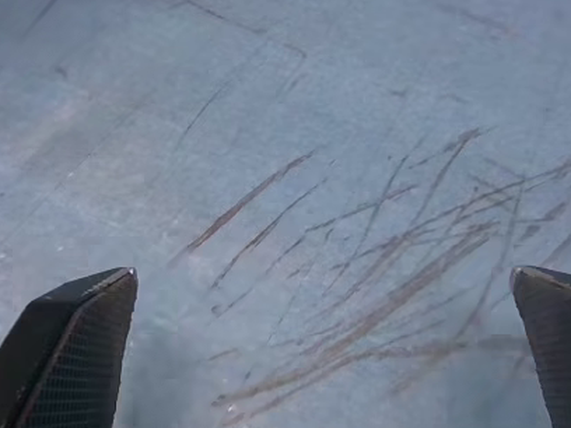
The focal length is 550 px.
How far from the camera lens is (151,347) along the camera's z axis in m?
0.119

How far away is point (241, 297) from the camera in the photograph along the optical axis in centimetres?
12.7

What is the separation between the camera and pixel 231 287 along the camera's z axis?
129 mm

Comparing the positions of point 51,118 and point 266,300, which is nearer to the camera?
point 266,300

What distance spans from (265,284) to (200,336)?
0.77 inches

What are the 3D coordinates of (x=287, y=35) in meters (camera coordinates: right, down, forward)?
(0.001, -0.063, 0.198)

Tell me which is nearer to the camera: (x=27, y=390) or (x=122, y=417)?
(x=27, y=390)

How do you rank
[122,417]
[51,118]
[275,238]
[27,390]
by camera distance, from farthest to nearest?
[51,118] → [275,238] → [122,417] → [27,390]

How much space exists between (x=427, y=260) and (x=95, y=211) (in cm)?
8.6

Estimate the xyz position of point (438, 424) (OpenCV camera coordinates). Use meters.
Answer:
(0.030, 0.041, 0.108)

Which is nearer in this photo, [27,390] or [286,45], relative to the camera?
[27,390]

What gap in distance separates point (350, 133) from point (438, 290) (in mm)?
57

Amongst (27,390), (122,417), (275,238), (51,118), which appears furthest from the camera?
(51,118)

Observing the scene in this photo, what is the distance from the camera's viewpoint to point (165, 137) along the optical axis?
16.4cm

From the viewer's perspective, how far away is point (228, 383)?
11.3cm

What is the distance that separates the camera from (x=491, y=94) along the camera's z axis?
0.171 m

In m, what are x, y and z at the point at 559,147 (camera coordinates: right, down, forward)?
(0.076, -0.018, 0.157)

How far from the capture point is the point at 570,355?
86 mm

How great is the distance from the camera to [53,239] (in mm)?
139

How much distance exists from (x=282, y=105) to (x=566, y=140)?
0.270 feet

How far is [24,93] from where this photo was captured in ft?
0.588

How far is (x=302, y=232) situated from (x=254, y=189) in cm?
2.0

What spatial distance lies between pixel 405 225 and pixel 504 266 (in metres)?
0.025
